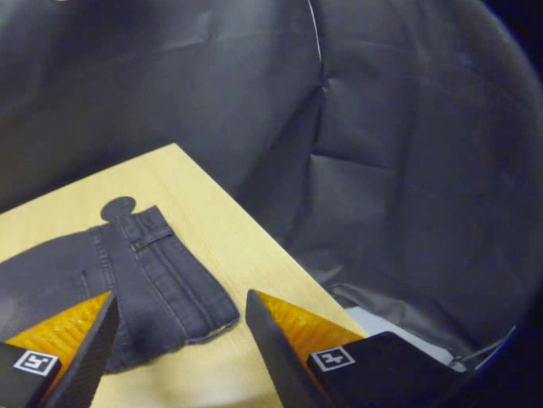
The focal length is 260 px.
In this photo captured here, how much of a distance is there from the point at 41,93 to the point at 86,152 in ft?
0.471

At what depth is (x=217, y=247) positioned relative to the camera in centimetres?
22.6

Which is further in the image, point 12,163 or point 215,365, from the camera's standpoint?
point 12,163

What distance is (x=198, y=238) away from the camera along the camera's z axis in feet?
0.769

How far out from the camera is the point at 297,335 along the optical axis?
3.81 inches

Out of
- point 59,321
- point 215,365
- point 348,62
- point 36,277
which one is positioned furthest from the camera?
point 348,62

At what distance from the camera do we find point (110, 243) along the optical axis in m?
0.225

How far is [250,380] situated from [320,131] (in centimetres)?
65.0

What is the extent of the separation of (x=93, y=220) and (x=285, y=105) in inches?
18.32

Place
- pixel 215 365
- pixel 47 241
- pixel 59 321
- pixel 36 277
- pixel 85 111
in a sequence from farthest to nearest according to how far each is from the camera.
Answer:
pixel 85 111 > pixel 47 241 > pixel 36 277 > pixel 215 365 > pixel 59 321

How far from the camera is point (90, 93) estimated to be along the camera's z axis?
285 millimetres

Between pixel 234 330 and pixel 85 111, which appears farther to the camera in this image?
pixel 85 111

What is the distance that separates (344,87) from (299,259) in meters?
0.735

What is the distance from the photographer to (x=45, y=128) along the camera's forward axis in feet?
0.863

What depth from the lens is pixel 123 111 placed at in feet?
1.110

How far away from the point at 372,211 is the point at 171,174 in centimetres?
67.0

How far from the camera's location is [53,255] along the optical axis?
0.201 meters

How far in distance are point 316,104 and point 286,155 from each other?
16.4cm

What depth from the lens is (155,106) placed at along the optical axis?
1.211 feet

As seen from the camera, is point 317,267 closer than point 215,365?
No

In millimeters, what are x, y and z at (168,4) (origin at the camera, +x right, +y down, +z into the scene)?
(-126, -372, 274)

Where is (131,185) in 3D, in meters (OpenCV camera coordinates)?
(-0.186, -0.028, 0.305)

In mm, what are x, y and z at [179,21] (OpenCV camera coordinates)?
(-117, -343, 305)
